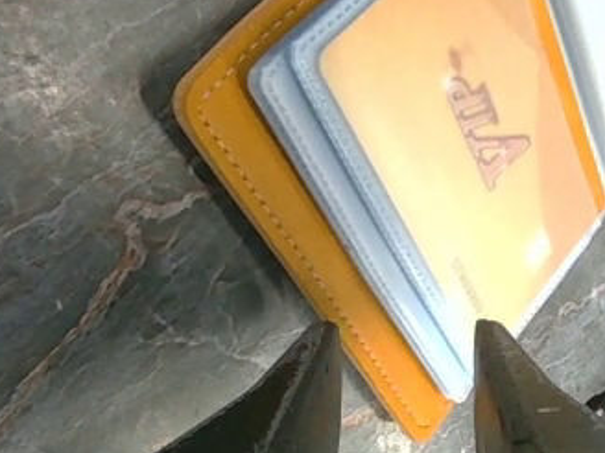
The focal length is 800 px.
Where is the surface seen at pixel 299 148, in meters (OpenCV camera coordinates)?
(0.000, -0.013, 0.135)

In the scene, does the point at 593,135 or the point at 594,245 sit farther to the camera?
the point at 594,245

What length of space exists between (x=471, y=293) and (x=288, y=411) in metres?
0.080

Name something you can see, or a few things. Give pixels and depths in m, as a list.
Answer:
- orange credit card (458,157): 0.156 m

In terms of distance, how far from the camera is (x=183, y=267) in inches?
5.55

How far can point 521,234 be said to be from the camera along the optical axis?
175 mm

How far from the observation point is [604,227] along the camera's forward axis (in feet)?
0.699

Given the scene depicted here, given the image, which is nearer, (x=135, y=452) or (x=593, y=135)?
(x=135, y=452)

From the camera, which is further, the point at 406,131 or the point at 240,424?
the point at 406,131

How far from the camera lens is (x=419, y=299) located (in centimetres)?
16.2

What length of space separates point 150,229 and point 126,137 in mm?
16

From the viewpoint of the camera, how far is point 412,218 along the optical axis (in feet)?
0.504

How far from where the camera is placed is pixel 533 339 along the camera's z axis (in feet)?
0.683

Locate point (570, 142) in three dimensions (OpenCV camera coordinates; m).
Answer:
(0.062, -0.019, 0.178)

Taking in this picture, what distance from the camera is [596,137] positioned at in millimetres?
185

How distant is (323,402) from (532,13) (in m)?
0.092

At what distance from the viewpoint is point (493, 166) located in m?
0.163

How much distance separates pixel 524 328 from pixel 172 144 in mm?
114
